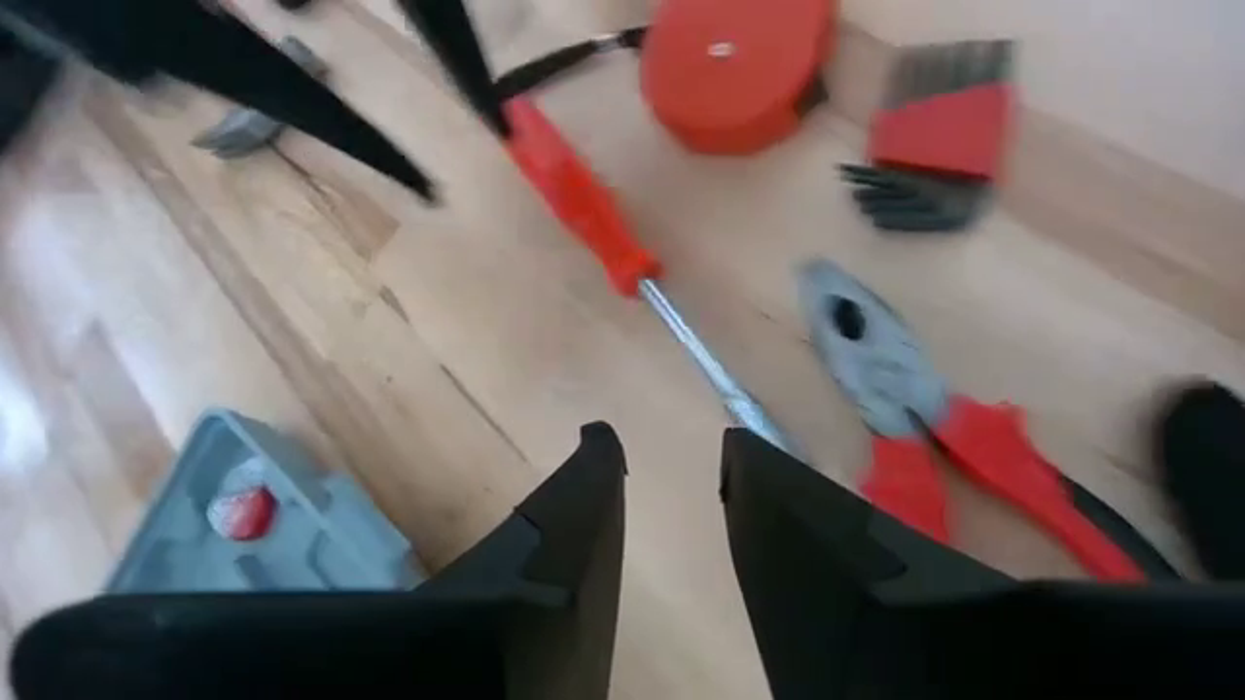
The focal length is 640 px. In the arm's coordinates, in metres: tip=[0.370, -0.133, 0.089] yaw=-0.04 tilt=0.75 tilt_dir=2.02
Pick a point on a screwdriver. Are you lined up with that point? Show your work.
Screwdriver: at (586, 195)
Going straight down, the gripper lands at: (773, 490)
Gap right in the image: about -0.049 m
Gap up in the image: about 0.094 m
Image right, in the arm's axes = (cos(yaw), sin(yaw)) = (cos(-0.04), sin(-0.04)) = (0.999, -0.040)
Image up, in the arm's axes = (-sin(yaw), cos(yaw)) = (0.040, 0.999)
Move = gap right * image right + gap up * image up = -0.049 * (0.999, -0.040) + 0.094 * (0.040, 0.999) = (-0.045, 0.096) m
Goal = tip + move = (0.370, -0.133) + (-0.045, 0.096) = (0.325, -0.037) m
Length of the move = sqrt((-0.045)^2 + 0.096^2) = 0.106 m
Lined up (within 0.02 m)? 0.106 >= 0.02, so no
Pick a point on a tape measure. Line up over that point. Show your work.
Tape measure: at (738, 69)
Going straight down, the gripper lands at: (773, 490)
Gap right in the image: about 0.003 m
Gap up in the image: about 0.126 m
Image right, in the arm's axes = (cos(yaw), sin(yaw)) = (cos(-0.04), sin(-0.04)) = (0.999, -0.040)
Image up, in the arm's axes = (-sin(yaw), cos(yaw)) = (0.040, 0.999)
Move = gap right * image right + gap up * image up = 0.003 * (0.999, -0.040) + 0.126 * (0.040, 0.999) = (0.008, 0.126) m
Goal = tip + move = (0.370, -0.133) + (0.008, 0.126) = (0.378, -0.007) m
Length of the move = sqrt(0.008^2 + 0.126^2) = 0.126 m
Lined up to begin with (within 0.02 m)? 0.126 >= 0.02, so no
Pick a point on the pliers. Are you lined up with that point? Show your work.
Pliers: at (934, 417)
Going straight down, the gripper lands at: (773, 490)
Gap right in the image: about 0.044 m
Gap up in the image: about 0.016 m
Image right, in the arm's axes = (cos(yaw), sin(yaw)) = (cos(-0.04), sin(-0.04)) = (0.999, -0.040)
Image up, in the arm's axes = (-sin(yaw), cos(yaw)) = (0.040, 0.999)
Move = gap right * image right + gap up * image up = 0.044 * (0.999, -0.040) + 0.016 * (0.040, 0.999) = (0.045, 0.014) m
Goal = tip + move = (0.370, -0.133) + (0.045, 0.014) = (0.415, -0.119) m
Length of the move = sqrt(0.045^2 + 0.014^2) = 0.047 m
Lined up (within 0.02 m)? 0.047 >= 0.02, so no
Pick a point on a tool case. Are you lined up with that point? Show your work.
Tool case: at (255, 514)
Going straight down, the gripper lands at: (773, 490)
Gap right in the image: about -0.199 m
Gap up in the image: about -0.006 m
Image right, in the arm's axes = (cos(yaw), sin(yaw)) = (cos(-0.04), sin(-0.04)) = (0.999, -0.040)
Image up, in the arm's axes = (-sin(yaw), cos(yaw)) = (0.040, 0.999)
Move = gap right * image right + gap up * image up = -0.199 * (0.999, -0.040) + (-0.006) * (0.040, 0.999) = (-0.199, 0.002) m
Goal = tip + move = (0.370, -0.133) + (-0.199, 0.002) = (0.171, -0.131) m
Length of the move = sqrt((-0.199)^2 + 0.002^2) = 0.199 m
Lined up (within 0.02 m)? 0.199 >= 0.02, so no
